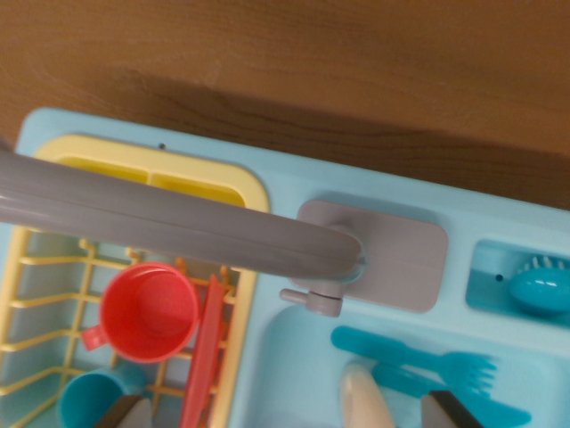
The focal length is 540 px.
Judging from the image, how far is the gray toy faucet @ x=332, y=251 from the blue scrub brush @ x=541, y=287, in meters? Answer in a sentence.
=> The segment joining the gray toy faucet @ x=332, y=251 and the blue scrub brush @ x=541, y=287 has a length of 0.210 meters.
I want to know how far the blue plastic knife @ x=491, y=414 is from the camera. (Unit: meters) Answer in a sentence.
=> The distance from the camera to the blue plastic knife @ x=491, y=414 is 0.362 meters.
